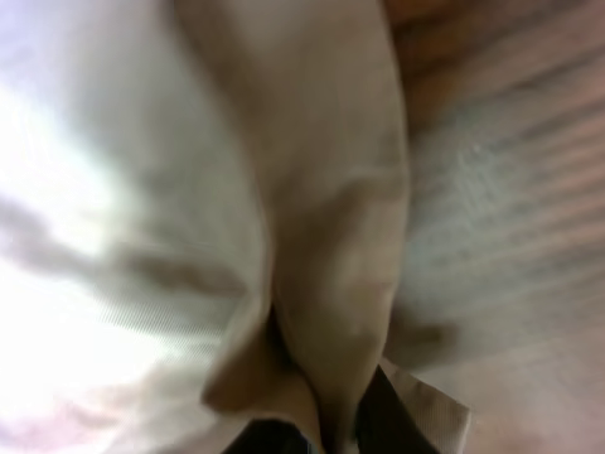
Do we move right or left to line up with the beige cloth near <188, 182>?
Answer:
left
In the gripper frame, how far must I translate up or down so I'm aligned with the beige cloth near <188, 182> (meters)? Just the number. Positive means down.
Answer:
-0.046
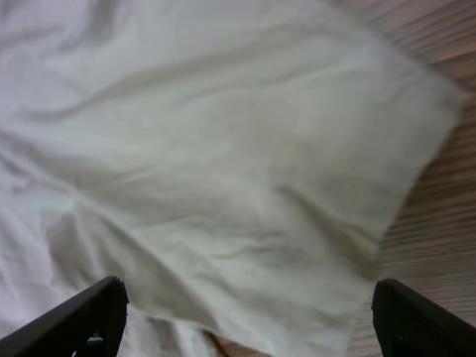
Do we move right or left to line up with the cloth near <188, 142>?
Answer:
left
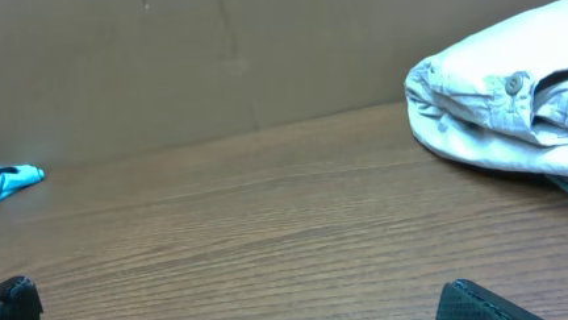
Do we move right or left to line up with the cloth near <535, 98>?
Answer:
right
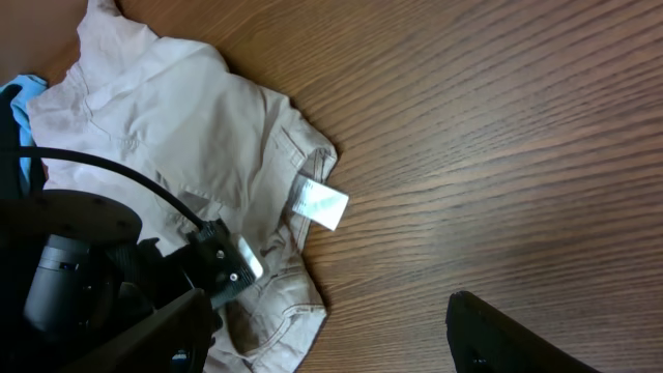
Do we move right or left to line up with the cloth near <150, 108>?
Answer:
left
